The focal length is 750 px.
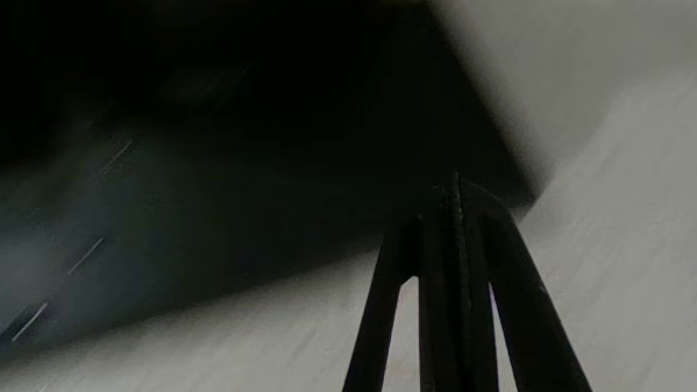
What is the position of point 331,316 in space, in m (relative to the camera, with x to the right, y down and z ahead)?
(-0.005, 0.042, 0.255)

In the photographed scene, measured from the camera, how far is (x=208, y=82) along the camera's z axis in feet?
0.960

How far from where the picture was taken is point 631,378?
0.777ft

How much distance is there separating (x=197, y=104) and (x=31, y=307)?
9.6 centimetres

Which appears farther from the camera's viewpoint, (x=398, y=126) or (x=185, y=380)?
(x=398, y=126)

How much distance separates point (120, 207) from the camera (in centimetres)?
28.5

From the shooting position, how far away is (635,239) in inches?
10.41

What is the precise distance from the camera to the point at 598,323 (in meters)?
0.248

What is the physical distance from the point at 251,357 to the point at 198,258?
43 mm

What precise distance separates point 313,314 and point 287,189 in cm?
5.2

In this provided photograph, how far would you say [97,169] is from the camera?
29.5 cm

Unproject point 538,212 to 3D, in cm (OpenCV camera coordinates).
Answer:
(7.0, 0.6, 27.3)

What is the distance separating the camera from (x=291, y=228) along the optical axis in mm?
272

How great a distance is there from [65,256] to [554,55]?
0.684 feet

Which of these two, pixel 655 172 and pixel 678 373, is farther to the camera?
pixel 655 172

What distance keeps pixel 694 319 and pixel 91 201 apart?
0.220 metres

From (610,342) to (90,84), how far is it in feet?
0.732

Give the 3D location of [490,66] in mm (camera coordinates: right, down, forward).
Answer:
(60, -53, 312)

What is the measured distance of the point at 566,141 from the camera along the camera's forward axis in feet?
0.952

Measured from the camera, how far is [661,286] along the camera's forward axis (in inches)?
9.98
